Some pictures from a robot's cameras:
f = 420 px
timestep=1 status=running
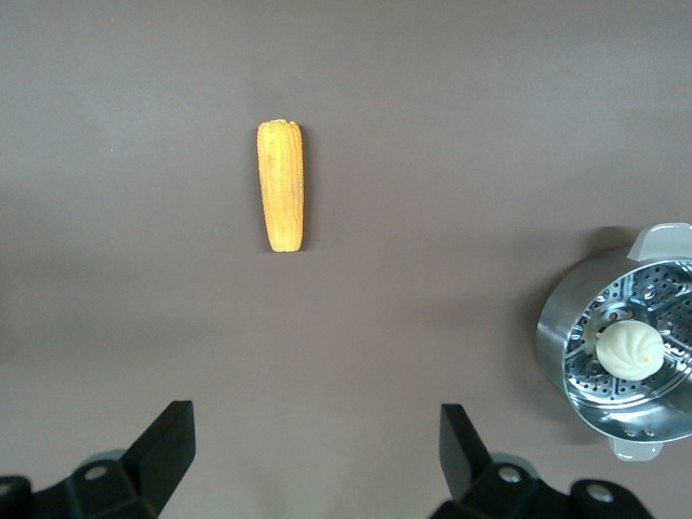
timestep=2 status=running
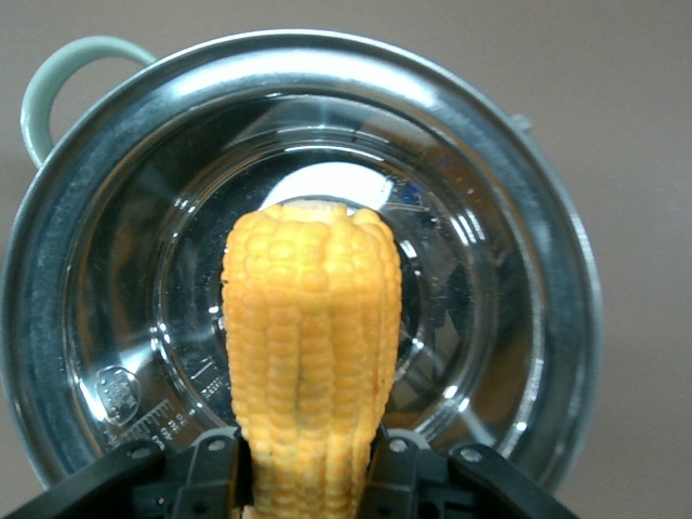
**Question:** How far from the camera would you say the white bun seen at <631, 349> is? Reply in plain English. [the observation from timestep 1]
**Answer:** 53.1 centimetres or so.

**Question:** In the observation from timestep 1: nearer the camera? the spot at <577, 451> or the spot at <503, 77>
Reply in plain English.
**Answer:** The spot at <503, 77>, by the look of it.

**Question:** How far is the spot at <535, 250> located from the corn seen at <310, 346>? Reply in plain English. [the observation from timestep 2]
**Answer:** Just about 11.0 centimetres.

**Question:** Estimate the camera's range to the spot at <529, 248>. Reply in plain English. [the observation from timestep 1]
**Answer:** Its depth is about 54.2 centimetres.

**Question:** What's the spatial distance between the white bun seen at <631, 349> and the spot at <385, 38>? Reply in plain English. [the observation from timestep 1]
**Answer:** About 49.4 centimetres apart.

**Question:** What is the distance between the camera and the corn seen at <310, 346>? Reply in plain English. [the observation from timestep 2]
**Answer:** Somewhere near 9.9 centimetres.

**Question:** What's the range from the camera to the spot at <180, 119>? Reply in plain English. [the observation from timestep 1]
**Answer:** Looks like 50.5 centimetres.

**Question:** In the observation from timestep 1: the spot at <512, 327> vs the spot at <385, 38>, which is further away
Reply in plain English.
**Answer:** The farther one is the spot at <512, 327>.

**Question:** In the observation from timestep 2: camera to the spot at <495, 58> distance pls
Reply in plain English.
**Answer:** Roughly 28.4 centimetres.

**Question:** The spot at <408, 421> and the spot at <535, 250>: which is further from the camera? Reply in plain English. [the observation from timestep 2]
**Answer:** The spot at <408, 421>.

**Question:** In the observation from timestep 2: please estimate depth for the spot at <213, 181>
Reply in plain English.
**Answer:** I'd estimate 23.0 centimetres.

